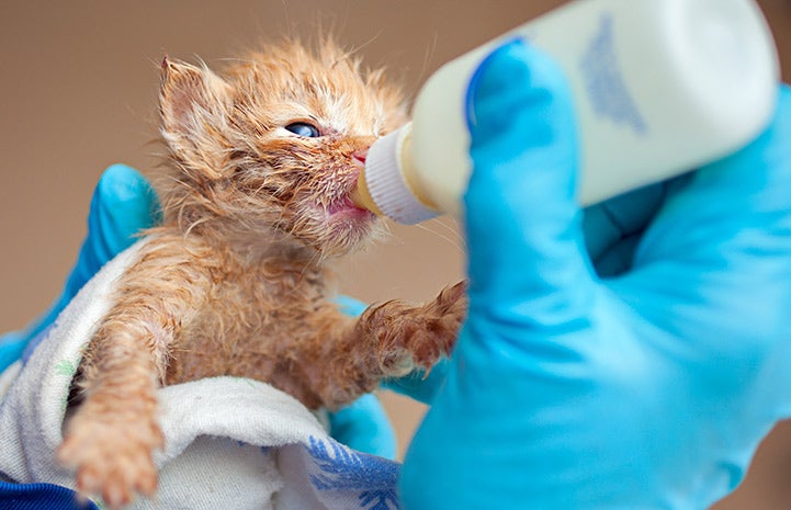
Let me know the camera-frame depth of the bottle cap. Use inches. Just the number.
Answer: 9.5
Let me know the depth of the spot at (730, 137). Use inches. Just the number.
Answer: 8.1
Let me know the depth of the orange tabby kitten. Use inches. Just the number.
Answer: 12.3
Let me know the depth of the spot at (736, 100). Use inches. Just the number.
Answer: 8.0
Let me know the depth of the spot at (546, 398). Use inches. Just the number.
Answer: 8.4
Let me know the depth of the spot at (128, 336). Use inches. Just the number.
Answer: 10.9
